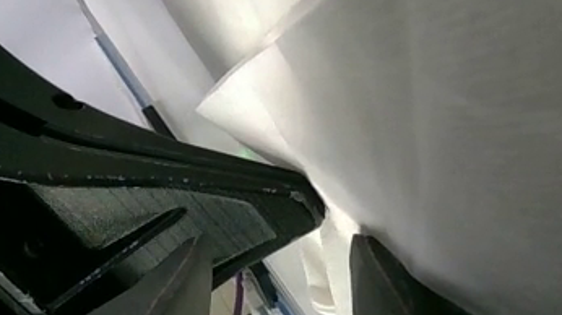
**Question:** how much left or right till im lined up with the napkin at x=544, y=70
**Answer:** Right by 3.0 cm

